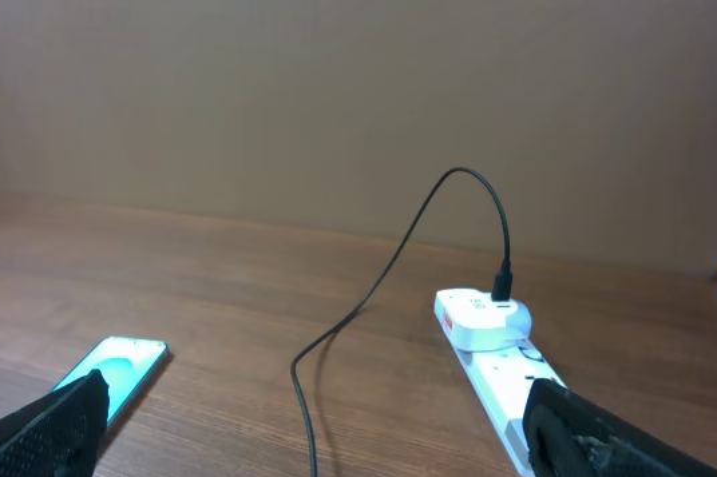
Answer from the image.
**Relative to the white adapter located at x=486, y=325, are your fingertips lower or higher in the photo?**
lower

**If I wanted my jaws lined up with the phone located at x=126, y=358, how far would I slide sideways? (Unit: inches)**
left 6.6in

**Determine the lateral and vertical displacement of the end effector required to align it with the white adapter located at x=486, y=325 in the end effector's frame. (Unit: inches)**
right 5.4in and down 5.5in

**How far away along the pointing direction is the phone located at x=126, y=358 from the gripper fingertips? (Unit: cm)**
22.7cm

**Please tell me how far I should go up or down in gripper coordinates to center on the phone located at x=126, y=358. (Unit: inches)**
down 7.1in

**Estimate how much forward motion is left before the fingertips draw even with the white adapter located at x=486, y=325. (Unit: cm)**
22.2cm

